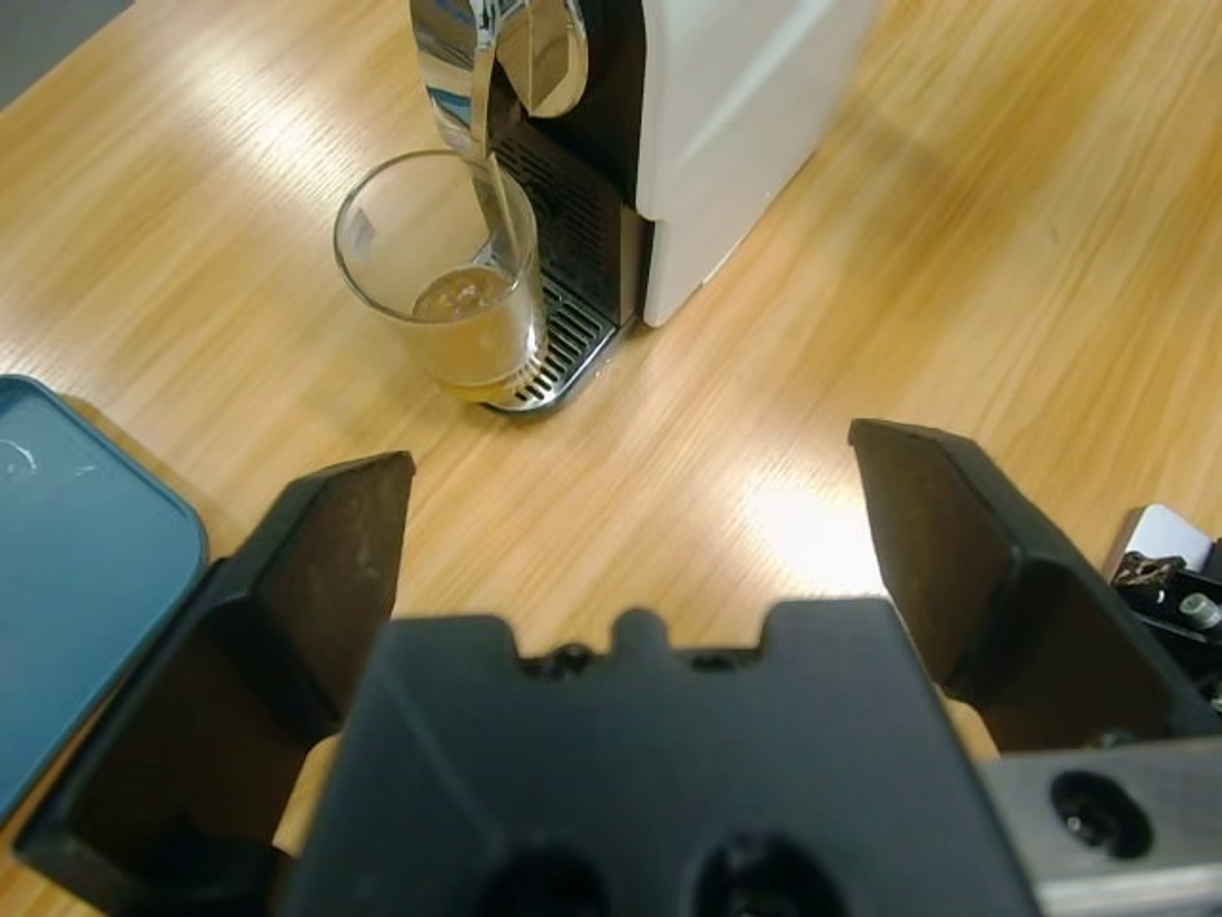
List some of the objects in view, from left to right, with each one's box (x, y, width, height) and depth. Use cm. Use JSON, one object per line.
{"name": "blue tray", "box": [0, 374, 206, 449], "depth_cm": 27.5}
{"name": "clear glass cup", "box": [334, 151, 212, 250], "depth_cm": 26.0}
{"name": "white coffee machine", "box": [411, 0, 465, 411], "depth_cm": 17.6}

